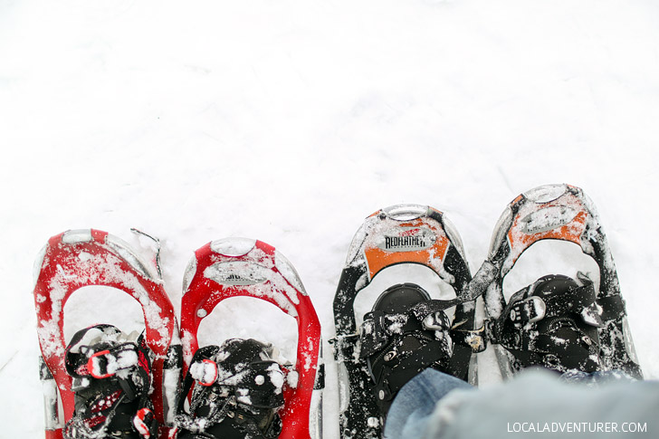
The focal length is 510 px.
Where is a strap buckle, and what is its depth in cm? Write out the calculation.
Pixel: (528, 310)
Endpoints: (510, 319), (546, 303)
Size in the image = sqrt((546 - 510)^2 + (319 - 303)^2) = 39 px
Actual size: about 6.0 cm
Distance from the camera = focal length * actual size / size in the image = 510 * 6.0 / 39 = 78.5 cm
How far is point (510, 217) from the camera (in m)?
0.822
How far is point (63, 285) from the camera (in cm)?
82.8
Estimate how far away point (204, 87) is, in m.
0.981
